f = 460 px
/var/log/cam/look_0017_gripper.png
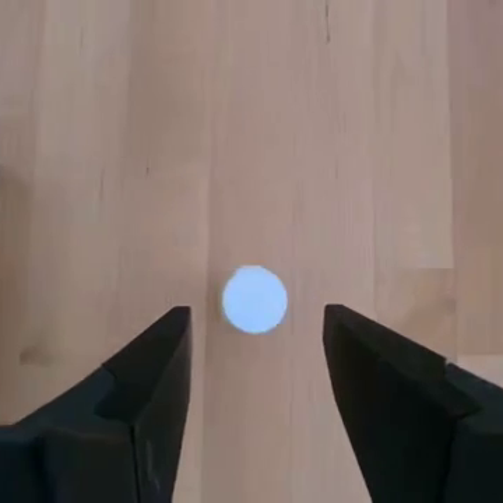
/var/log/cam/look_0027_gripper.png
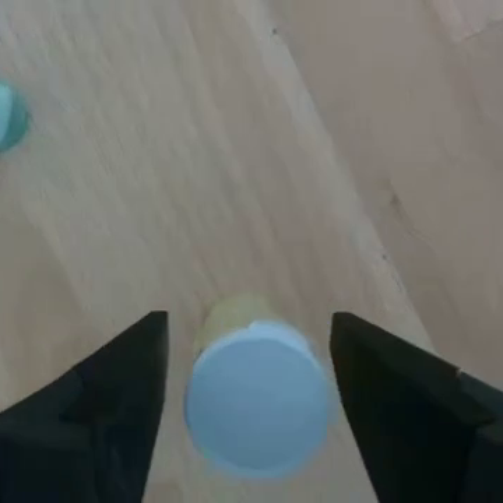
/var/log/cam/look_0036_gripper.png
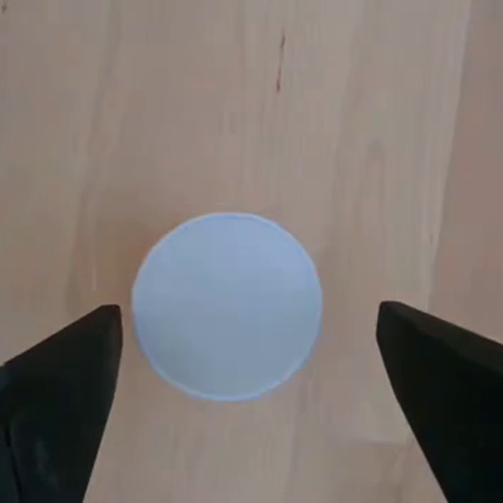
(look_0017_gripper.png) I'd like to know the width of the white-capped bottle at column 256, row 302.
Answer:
2.7 centimetres
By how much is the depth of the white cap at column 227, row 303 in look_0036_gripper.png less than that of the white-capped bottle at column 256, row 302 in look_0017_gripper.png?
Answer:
7.6 centimetres
